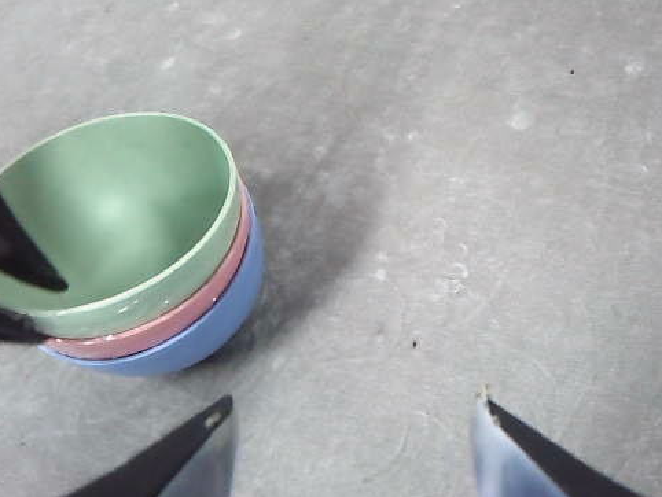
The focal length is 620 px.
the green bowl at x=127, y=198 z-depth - 40.3 centimeters
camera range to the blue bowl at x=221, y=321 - 33.7 centimeters
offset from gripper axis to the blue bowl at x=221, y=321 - 7.2 centimeters left, 6.5 centimeters down
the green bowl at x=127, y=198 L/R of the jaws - left
